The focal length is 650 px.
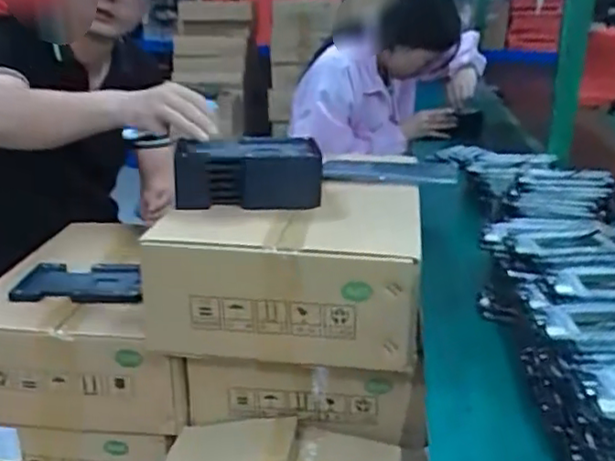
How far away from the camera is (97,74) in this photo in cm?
121.5

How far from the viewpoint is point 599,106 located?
2.122 metres

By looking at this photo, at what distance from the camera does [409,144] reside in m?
1.746

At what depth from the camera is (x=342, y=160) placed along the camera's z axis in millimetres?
1013

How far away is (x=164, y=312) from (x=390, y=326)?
0.261 metres

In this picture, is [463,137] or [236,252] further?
[463,137]

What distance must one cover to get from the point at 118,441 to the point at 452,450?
486 millimetres

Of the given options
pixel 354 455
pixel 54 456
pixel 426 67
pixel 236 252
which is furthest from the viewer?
pixel 426 67

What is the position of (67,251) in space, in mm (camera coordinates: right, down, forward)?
(-445, 40, 1203)

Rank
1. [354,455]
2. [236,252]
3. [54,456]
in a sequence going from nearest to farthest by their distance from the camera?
[236,252] → [354,455] → [54,456]

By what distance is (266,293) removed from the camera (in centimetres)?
71.0

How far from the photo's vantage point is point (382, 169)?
972mm

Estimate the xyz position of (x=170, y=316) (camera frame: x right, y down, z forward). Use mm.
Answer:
(-159, 99, 753)

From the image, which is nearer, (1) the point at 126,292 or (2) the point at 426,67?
(1) the point at 126,292

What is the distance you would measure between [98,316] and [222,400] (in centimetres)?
19.3

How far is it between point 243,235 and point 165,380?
228 mm

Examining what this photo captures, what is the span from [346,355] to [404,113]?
1240 millimetres

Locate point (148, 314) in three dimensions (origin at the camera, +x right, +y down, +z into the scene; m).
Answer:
(-0.187, 0.099, 0.768)

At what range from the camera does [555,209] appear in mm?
1043

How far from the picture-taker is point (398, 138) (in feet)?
5.638

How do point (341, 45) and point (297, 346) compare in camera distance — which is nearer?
point (297, 346)

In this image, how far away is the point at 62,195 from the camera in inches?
42.65

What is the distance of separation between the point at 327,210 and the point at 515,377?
29.7 cm
